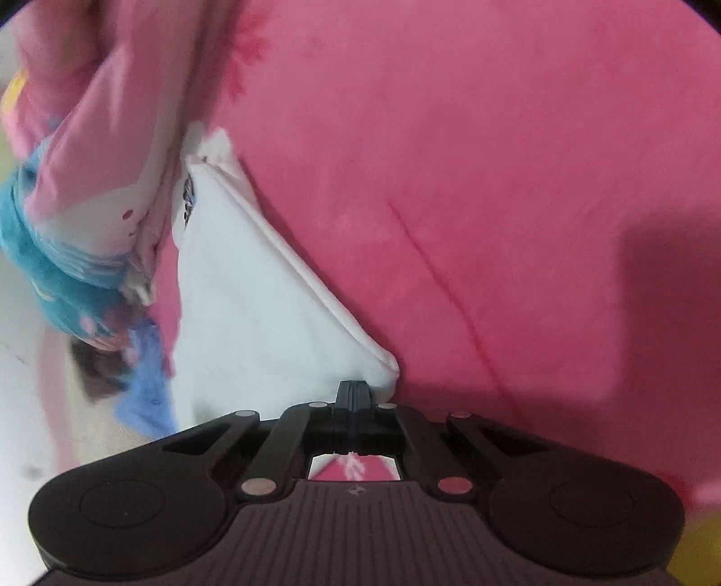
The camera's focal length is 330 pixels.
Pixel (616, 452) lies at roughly 7.5cm from the camera.
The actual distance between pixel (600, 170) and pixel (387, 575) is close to 10.9cm.
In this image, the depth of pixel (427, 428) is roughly 8.5cm.
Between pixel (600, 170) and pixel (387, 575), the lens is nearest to pixel (387, 575).
